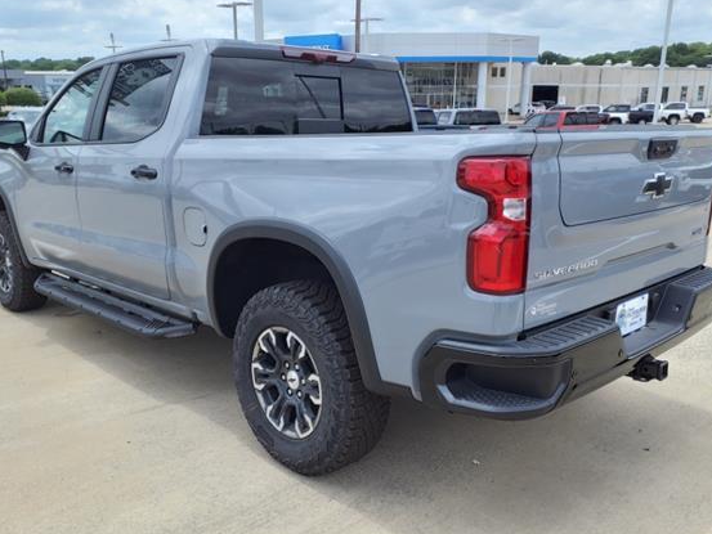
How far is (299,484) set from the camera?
307cm

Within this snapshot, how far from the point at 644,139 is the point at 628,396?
189 centimetres

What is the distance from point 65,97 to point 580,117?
16919mm

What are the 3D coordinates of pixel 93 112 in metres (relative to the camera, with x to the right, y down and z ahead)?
(-1.69, -0.99, 4.26)

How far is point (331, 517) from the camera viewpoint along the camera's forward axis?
281cm

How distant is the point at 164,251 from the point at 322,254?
1313mm

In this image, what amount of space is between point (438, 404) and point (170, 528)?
1.23m

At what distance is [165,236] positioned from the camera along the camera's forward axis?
364cm

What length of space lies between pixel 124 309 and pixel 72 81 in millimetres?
1700

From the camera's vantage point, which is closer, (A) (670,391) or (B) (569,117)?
(A) (670,391)

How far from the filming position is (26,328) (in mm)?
5275

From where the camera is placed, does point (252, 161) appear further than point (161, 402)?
No

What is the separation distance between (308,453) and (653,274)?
5.69ft

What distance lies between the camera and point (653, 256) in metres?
2.96

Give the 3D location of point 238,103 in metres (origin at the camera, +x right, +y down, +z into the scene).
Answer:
(-0.65, -0.91, 3.70)

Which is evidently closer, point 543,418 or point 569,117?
point 543,418

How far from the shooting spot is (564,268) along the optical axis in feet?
8.05

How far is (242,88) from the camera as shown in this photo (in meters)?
3.71

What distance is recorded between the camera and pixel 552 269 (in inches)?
94.8

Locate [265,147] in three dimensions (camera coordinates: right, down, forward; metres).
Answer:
(-0.41, -0.55, 3.02)

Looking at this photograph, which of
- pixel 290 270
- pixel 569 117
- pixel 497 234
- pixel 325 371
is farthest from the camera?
pixel 569 117

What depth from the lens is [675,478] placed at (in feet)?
10.2

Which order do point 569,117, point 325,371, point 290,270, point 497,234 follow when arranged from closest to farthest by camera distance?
1. point 497,234
2. point 325,371
3. point 290,270
4. point 569,117
